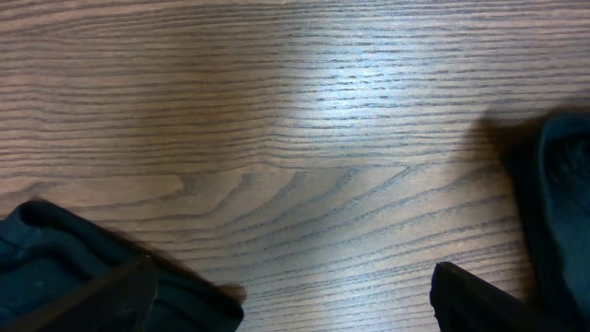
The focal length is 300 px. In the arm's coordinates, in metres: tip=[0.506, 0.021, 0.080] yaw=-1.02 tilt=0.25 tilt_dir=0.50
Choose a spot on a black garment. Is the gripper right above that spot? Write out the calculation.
Black garment: at (58, 252)
Where the gripper would land: (292, 195)
Gap right in the image ≈ -0.136 m
Gap up in the image ≈ -0.032 m
Image right, in the arm's axes = (cos(yaw), sin(yaw)) = (cos(-1.02), sin(-1.02)) = (0.523, -0.852)
Image up, in the arm's axes = (-sin(yaw), cos(yaw)) = (0.852, 0.523)
Move = gap right × image right + gap up × image up = -0.136 × (0.523, -0.852) + (-0.032) × (0.852, 0.523) = (-0.098, 0.099) m
New position = tip + move = (0.506, 0.021) + (-0.098, 0.099) = (0.408, 0.120) m
Length of the move = √((-0.098)² + 0.099²) = 0.139 m
Lined up (within 0.02 m)? 0.139 ≥ 0.02, so no
